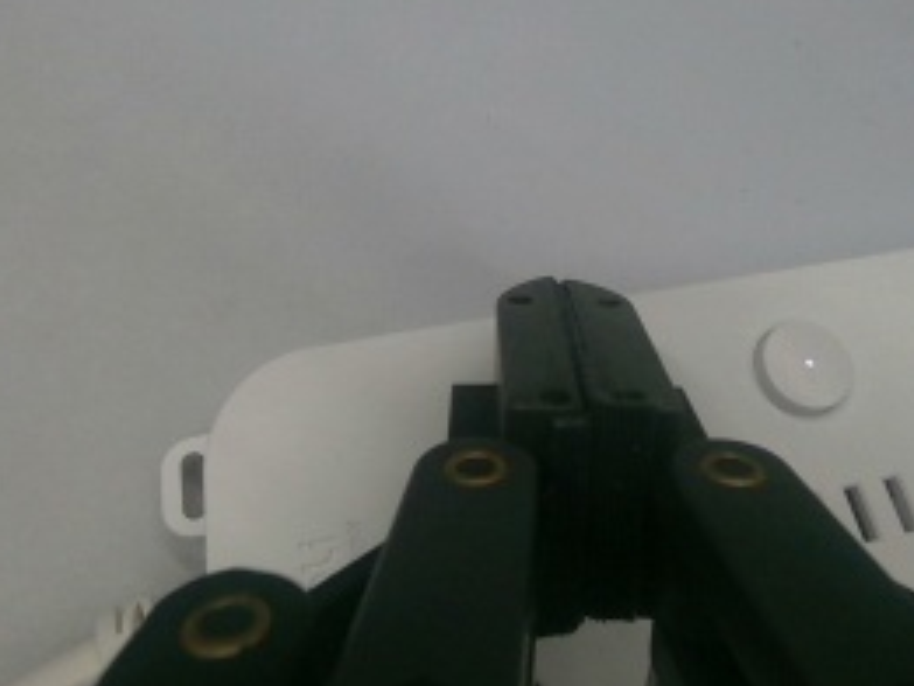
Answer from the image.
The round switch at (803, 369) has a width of 0.015 m.
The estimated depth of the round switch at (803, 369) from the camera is 0.118 m.
